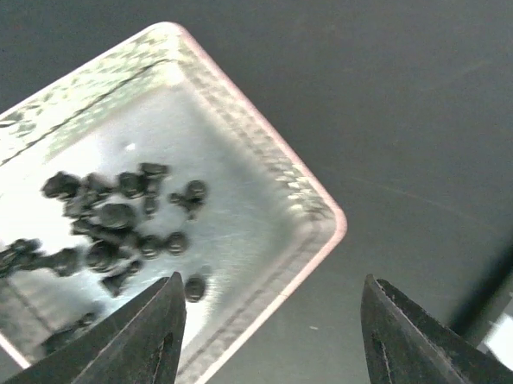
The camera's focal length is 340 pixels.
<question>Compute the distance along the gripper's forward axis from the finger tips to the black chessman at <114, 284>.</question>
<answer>Roughly 80 mm</answer>
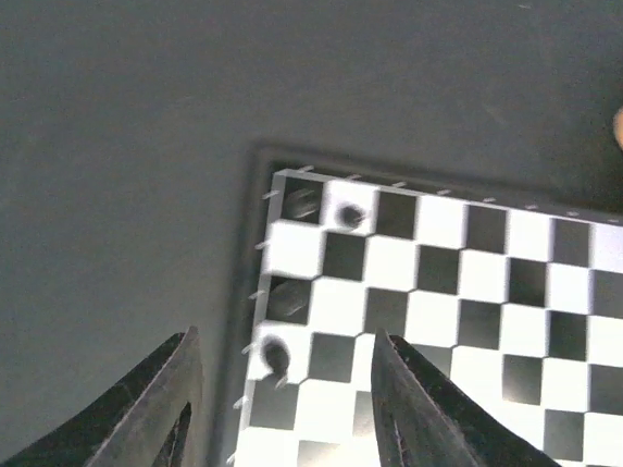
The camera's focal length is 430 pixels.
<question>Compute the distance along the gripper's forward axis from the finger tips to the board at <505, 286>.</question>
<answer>Roughly 160 mm</answer>
